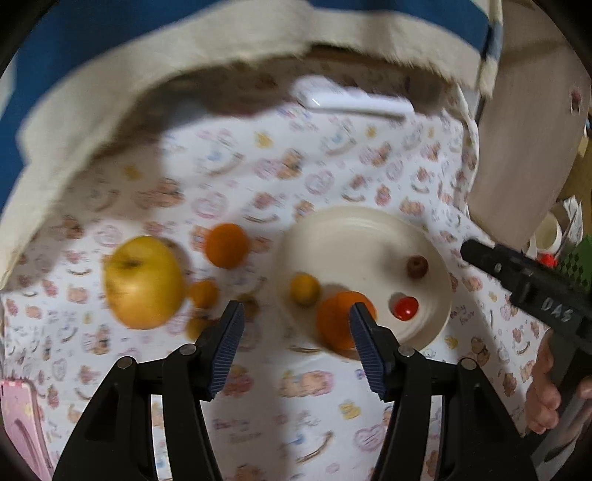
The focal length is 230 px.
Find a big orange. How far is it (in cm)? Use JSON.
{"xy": [335, 322], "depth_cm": 17.0}
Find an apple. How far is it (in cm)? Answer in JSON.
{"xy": [143, 283], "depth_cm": 15.7}
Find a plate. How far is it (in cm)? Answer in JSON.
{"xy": [370, 226], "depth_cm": 28.1}
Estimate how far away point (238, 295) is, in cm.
22.9
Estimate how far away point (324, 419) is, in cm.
14.9
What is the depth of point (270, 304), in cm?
22.4
